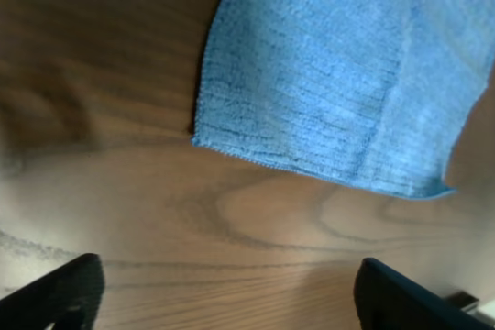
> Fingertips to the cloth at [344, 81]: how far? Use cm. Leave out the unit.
15.8
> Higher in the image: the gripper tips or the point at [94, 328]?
the gripper tips
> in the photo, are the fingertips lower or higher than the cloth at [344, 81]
lower
